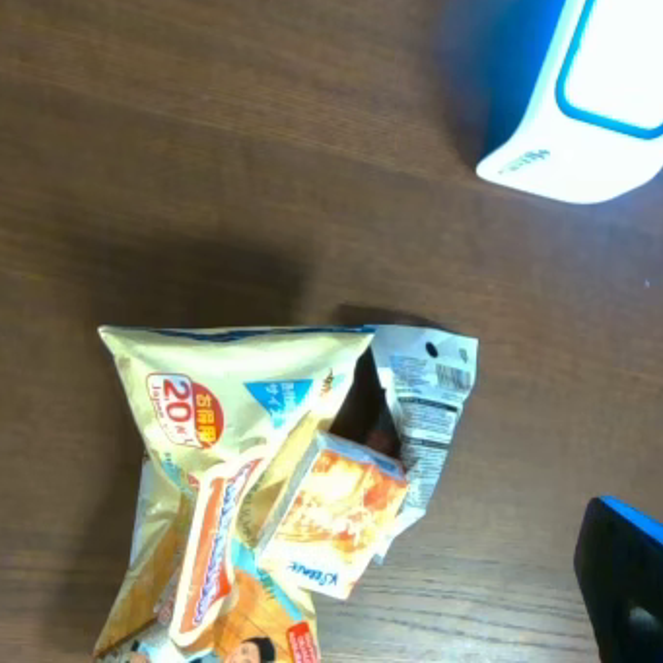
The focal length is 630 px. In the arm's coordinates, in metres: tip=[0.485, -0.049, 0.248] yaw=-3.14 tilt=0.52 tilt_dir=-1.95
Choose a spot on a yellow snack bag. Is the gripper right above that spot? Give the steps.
Yellow snack bag: pixel (238, 391)
Going straight down, the gripper lands at: (182, 401)
Error right in the picture ≈ 0.026 m
Error up in the picture ≈ 0.003 m
Picture right, in the arm's axes = (cos(yaw), sin(yaw)) = (cos(-3.14), sin(-3.14)) = (-1.000, -0.002)
Picture up, in the arm's axes = (-sin(yaw), cos(yaw)) = (0.002, -1.000)
Move = error right × picture right + error up × picture up = 0.026 × (-1.000, -0.002) + 0.003 × (0.002, -1.000) = (-0.026, -0.003) m
New position = tip + move = (0.485, -0.049) + (-0.026, -0.003) = (0.459, -0.052) m
Length of the move = √((-0.026)² + (-0.003)²) = 0.026 m
Lined up (within 0.02 m)? 0.026 ≥ 0.02, so no
